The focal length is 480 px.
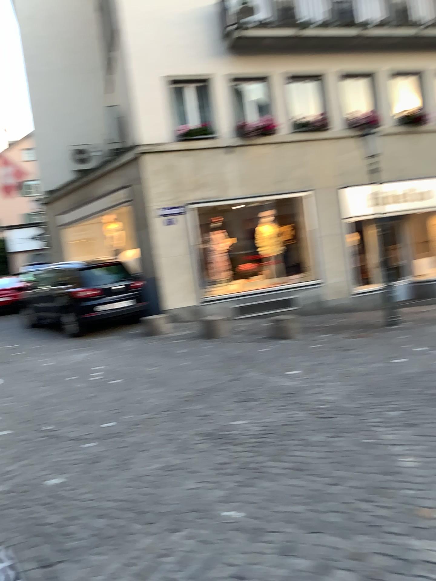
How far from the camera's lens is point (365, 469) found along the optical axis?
3.17 m

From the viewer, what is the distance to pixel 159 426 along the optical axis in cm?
434

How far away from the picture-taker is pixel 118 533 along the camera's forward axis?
267 centimetres

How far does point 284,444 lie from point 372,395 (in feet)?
4.69

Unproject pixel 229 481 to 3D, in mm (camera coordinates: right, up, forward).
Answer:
(81, -1297, 3174)

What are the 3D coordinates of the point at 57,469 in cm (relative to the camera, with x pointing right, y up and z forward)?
(-121, -141, 365)

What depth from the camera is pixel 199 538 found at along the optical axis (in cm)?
255

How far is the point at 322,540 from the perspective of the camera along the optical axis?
2422 mm

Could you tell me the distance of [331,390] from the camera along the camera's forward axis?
16.4 ft

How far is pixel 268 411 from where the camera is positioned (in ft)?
14.9

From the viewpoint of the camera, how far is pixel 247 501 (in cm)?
288

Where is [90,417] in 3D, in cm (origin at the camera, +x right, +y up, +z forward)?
(-125, -132, 477)

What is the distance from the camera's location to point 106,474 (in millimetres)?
3463

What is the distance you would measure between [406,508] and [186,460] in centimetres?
156
